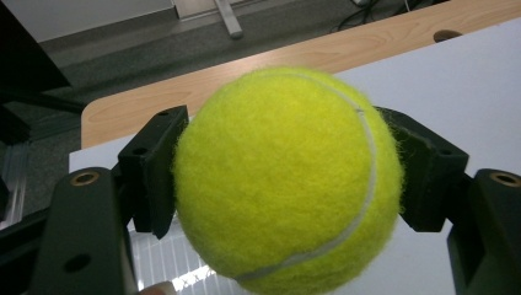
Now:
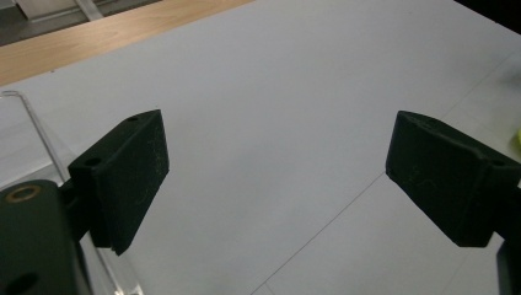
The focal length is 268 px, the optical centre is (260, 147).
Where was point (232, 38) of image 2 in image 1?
[402, 90]
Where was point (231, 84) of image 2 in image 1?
hidden
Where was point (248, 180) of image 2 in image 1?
[417, 260]
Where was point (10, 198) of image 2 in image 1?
on the gripper
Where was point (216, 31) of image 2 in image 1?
[385, 79]
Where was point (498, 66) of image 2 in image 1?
out of view
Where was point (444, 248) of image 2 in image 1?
out of view
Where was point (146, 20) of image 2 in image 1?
[311, 55]
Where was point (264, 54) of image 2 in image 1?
[437, 114]
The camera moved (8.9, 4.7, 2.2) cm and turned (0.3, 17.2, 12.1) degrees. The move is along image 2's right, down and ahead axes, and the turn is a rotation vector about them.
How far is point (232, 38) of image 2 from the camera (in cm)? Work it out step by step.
In image 1: (402, 90)
Lens distortion: small
With the camera's turn undone = (402, 90) rotated by (-0.3, -17.2, -12.1) degrees = (298, 79)
Disparity in x = 298 - 232 = 66 px
Pixels from centre = 298 - 260 = 38 px
Depth = (focal length × move right - pixels from centre × move ahead) / disparity = (268 × 8.9 - 38 × 2.2) / 66 = (2385.2 - 83.6) / 66 = 2301.6 / 66 = 34.9 cm
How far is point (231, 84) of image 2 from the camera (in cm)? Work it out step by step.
In image 1: hidden, so can't triangulate
Depth ≈ 29.9 cm
